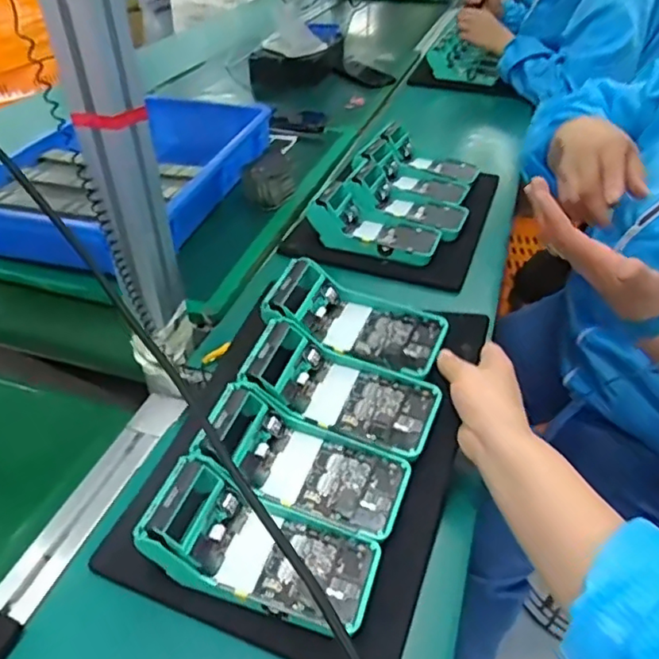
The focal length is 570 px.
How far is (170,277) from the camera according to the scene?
0.535 metres

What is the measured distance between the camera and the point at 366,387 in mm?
537

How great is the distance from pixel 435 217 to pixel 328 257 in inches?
6.67

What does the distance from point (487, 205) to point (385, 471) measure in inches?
20.95

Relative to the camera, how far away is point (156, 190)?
1.560 ft

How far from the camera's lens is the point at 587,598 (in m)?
0.371

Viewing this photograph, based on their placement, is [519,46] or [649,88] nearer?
[649,88]

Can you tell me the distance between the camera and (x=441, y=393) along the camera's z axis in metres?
0.506

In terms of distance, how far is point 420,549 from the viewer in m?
0.459

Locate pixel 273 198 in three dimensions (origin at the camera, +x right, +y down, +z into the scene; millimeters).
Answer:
(-81, -188, 823)

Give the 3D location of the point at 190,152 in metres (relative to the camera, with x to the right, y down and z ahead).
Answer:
(-0.249, -0.319, 1.027)

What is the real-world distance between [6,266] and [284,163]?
404 millimetres

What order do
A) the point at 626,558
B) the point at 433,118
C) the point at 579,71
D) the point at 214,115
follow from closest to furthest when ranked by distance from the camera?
the point at 626,558, the point at 214,115, the point at 579,71, the point at 433,118

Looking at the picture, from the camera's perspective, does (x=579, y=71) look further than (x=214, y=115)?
Yes

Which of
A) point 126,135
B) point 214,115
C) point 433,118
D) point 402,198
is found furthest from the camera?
point 433,118

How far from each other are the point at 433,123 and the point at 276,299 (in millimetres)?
909

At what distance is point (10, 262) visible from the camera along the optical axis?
0.730 m

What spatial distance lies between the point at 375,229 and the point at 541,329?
0.300 meters

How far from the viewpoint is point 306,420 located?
1.680ft

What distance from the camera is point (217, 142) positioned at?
0.997 metres

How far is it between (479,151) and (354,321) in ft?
2.099

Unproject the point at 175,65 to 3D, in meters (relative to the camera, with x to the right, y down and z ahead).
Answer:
(-0.531, -0.908, 1.963)
